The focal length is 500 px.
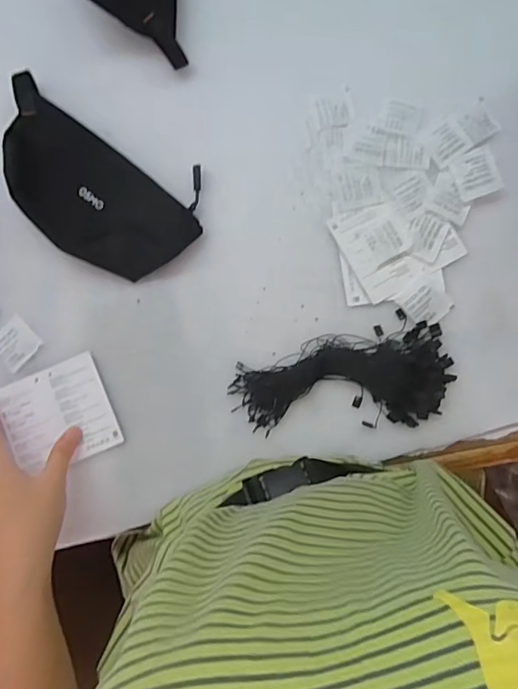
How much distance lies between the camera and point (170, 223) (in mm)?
456

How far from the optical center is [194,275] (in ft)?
1.519

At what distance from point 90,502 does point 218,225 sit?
28.1 cm

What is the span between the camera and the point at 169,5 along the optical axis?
45.8 cm

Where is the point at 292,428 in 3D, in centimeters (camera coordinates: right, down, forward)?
(3.1, 7.5, 44.6)

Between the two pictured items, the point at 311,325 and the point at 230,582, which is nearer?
the point at 230,582

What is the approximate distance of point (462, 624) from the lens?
0.208 meters

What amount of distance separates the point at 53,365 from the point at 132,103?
0.255 m

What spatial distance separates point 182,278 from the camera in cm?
46.4

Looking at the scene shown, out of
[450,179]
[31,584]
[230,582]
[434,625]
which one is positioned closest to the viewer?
[434,625]

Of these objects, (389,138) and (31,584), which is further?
(389,138)

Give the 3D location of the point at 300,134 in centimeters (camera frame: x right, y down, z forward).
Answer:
(4.0, -20.0, 46.3)

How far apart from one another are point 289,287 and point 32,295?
0.787 feet

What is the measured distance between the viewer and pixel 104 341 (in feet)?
1.532

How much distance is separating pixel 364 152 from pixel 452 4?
0.546ft

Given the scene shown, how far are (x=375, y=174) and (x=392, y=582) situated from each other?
1.126 ft

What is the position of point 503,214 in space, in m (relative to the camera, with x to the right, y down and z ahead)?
(0.223, -0.118, 0.435)

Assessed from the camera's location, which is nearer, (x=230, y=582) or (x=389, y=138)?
(x=230, y=582)

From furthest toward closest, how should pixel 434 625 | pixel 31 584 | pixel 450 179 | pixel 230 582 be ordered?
pixel 450 179 → pixel 31 584 → pixel 230 582 → pixel 434 625

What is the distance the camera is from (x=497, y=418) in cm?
44.3

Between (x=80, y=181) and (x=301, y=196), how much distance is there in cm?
20.2

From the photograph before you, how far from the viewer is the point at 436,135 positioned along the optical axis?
44.1 centimetres

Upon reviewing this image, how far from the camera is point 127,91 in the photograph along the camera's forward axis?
461 mm
